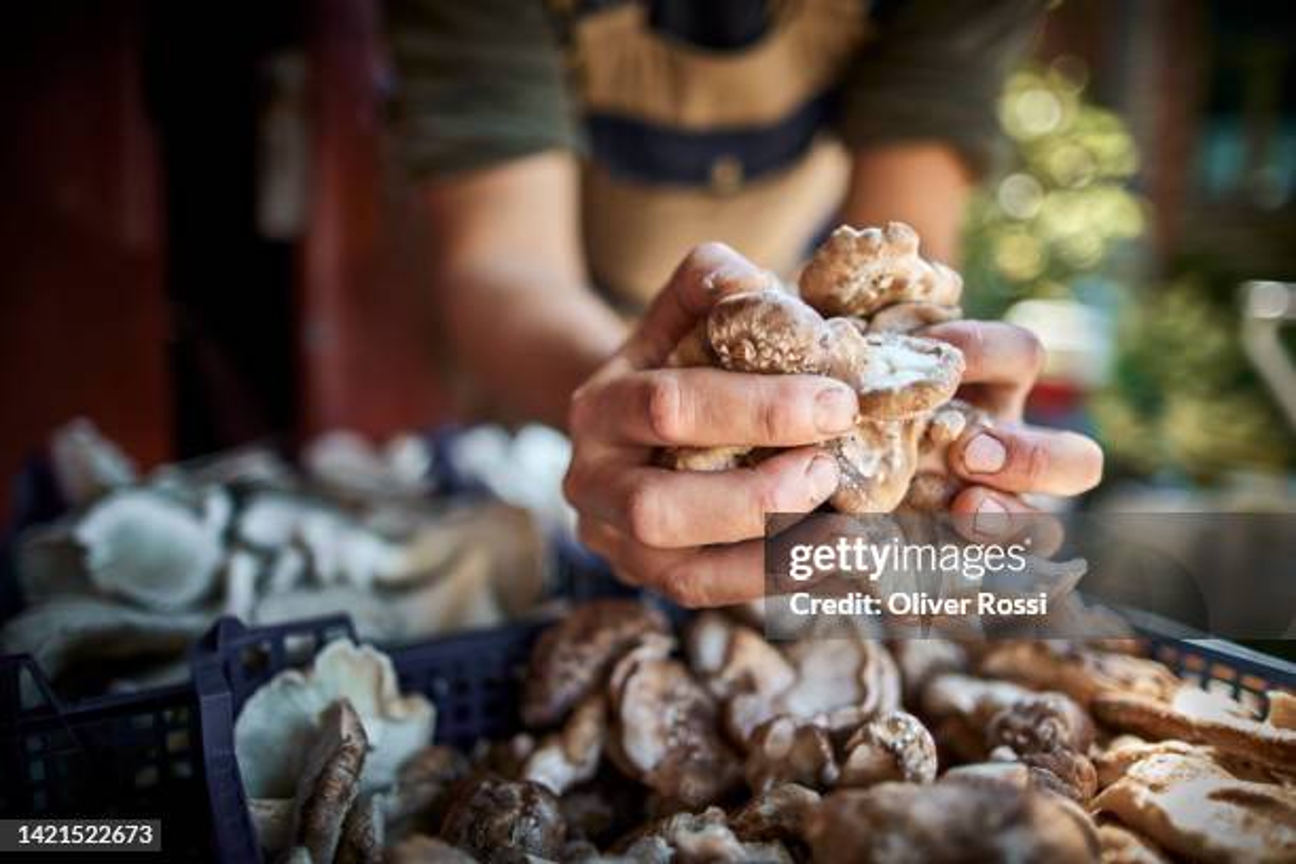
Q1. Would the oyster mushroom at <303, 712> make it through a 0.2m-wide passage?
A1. Yes

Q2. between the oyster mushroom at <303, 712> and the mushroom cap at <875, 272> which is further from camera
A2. The oyster mushroom

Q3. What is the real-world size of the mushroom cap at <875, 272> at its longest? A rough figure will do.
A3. 0.05m

